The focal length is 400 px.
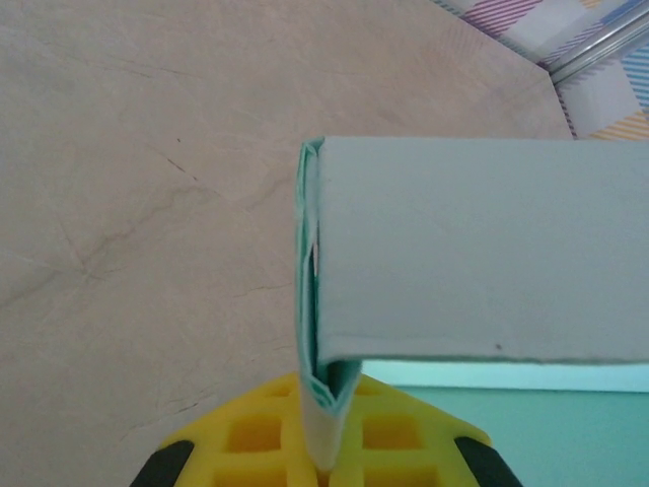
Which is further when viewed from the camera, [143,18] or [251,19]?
[251,19]

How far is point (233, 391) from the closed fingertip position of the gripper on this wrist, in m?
0.103

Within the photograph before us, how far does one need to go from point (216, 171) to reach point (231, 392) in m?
0.112

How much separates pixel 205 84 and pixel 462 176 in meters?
0.203

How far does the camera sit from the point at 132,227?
7.05 inches

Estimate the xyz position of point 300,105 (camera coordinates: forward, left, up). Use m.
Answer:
(0.268, 0.012, 0.094)

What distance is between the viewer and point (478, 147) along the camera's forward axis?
67 millimetres

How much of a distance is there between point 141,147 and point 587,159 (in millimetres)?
186

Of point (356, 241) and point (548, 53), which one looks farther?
point (548, 53)

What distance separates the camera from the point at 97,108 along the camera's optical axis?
0.613 feet

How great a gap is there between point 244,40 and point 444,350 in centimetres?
26.2

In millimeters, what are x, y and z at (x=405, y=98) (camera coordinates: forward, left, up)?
(348, -76, 128)

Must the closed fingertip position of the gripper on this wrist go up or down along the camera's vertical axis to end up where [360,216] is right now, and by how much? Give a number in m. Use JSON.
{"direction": "up", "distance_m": 0.039}

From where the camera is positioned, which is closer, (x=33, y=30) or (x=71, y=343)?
(x=71, y=343)

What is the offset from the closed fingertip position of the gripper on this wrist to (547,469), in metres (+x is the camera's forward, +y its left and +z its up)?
(0.035, -0.073, -0.038)

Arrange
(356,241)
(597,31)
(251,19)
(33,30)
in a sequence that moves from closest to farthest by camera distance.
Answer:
(356,241) → (33,30) → (251,19) → (597,31)

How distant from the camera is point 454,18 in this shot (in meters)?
0.473

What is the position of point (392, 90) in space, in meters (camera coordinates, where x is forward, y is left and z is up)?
(0.341, -0.064, 0.132)

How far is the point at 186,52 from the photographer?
0.744 ft

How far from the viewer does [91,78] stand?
19.0cm

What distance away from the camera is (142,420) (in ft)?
0.518

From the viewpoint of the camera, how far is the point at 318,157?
67 millimetres

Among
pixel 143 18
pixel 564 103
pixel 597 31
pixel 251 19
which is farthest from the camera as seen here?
pixel 564 103

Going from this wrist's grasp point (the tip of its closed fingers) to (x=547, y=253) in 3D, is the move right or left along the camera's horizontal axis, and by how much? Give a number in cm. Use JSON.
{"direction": "right", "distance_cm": 3.2}

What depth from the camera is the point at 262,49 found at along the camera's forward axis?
0.867ft

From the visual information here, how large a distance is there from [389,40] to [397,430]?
37.3 centimetres

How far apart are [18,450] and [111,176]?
112 millimetres
